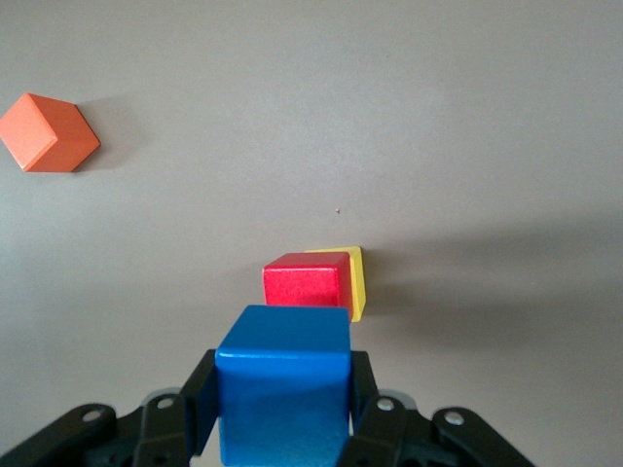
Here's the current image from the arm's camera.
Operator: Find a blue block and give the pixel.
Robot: 283,382
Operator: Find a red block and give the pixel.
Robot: 305,280
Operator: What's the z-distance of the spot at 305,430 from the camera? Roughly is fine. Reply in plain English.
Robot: The depth is 0.14 m.
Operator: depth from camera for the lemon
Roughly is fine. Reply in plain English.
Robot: No lemon in view, so I can't say.
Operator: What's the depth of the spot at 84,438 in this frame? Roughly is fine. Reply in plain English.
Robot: Estimated at 0.10 m.
